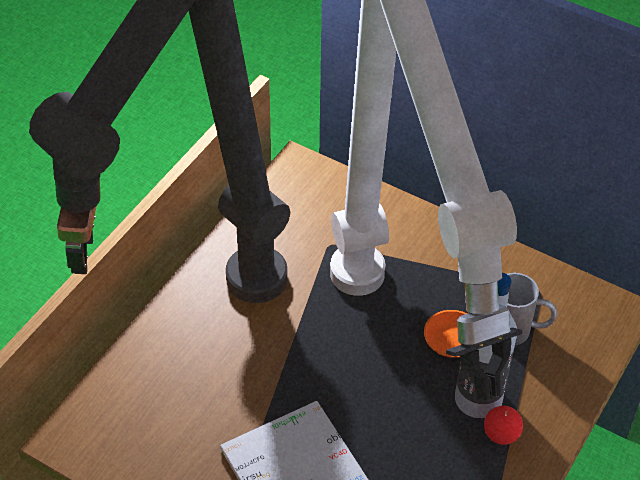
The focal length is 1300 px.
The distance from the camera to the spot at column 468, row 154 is 1.62 m.
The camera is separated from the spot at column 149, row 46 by 1.63 m.
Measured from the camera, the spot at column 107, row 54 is 1.63 m away.
